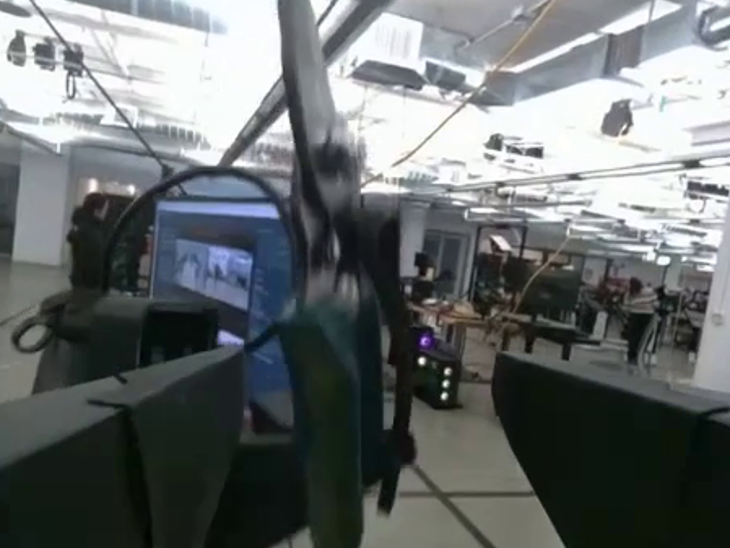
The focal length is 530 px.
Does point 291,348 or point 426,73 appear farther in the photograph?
point 426,73

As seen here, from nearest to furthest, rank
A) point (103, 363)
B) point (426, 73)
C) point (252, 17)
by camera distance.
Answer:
point (103, 363)
point (252, 17)
point (426, 73)

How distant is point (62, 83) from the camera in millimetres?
5266

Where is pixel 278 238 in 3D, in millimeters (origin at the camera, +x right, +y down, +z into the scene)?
(-148, -61, 899)

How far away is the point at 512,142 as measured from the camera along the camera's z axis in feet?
19.22

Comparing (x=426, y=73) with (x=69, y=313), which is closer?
(x=69, y=313)

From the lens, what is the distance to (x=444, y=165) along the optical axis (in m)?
5.75

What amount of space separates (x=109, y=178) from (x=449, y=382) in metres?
4.10

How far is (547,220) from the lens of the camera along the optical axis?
5.98m

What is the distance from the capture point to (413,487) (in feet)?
11.51

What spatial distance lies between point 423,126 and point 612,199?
2284 millimetres

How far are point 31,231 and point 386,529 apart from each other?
4846mm

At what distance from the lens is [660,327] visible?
6.05 m

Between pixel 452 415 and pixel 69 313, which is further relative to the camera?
pixel 452 415

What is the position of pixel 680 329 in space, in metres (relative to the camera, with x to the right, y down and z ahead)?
(3.475, 0.614, 6.116)

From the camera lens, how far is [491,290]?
18.611 feet

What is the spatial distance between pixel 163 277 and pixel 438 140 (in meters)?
4.75

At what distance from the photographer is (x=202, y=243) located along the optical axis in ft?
3.75

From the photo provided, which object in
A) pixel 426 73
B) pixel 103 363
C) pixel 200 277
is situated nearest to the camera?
pixel 103 363

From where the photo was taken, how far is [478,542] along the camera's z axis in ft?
9.73

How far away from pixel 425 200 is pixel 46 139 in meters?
4.08

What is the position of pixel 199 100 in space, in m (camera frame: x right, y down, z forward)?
(-1.700, -1.777, 5.320)

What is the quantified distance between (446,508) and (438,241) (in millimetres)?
3129
